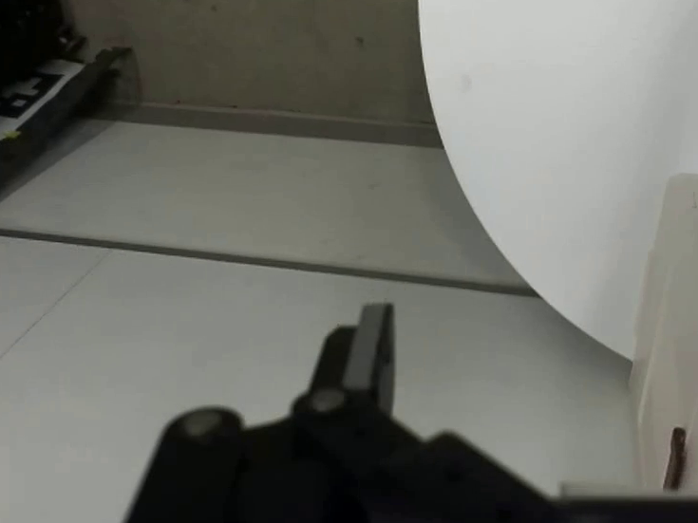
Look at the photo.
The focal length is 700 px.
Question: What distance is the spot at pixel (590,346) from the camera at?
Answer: 36.8 inches

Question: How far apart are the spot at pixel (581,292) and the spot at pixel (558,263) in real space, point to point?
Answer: 1.8 inches

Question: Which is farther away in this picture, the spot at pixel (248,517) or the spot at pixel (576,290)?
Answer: the spot at pixel (576,290)

